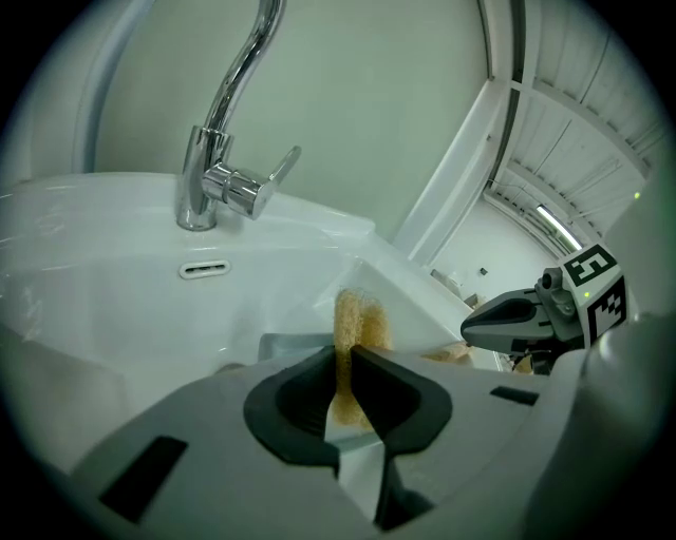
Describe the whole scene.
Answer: A wide-angle view looks over a grey gripper with black fingertips into a glossy white sink with a chrome single-lever faucet. Another grey gripper with black-and-white square markers is on the right. Behind it are a pale wall and a white ceiling with a strip light.
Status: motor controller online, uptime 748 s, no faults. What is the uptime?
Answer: The uptime is 748 s.
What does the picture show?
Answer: A gripper holds a tan, spongy-looking item over a white sink with a chrome faucet.
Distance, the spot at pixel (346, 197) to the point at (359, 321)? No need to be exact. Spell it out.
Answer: Fifty-nine centimetres.
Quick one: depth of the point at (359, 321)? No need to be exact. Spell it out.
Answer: Eleven centimetres.
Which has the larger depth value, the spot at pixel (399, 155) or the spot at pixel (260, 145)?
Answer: The spot at pixel (399, 155).
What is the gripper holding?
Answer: It is holding a tan, porous-looking item that resembles a sponge.
